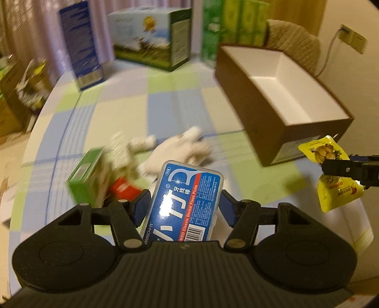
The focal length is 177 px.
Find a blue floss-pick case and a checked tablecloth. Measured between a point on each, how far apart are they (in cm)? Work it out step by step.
Blue floss-pick case: at (187, 201), depth: about 13.4 cm
Checked tablecloth: at (166, 99), depth: about 44.6 cm
Difference in the image plane: about 17.9 cm
Depth difference = 44.6 - 13.4 = 31.2 cm
Total distance = sqrt(difference in the image plane^2 + depth difference^2) = sqrt(17.9^2 + 31.2^2) = 36.0 cm
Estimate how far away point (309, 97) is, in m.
0.409
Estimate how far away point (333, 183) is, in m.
0.158
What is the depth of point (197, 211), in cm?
13.0
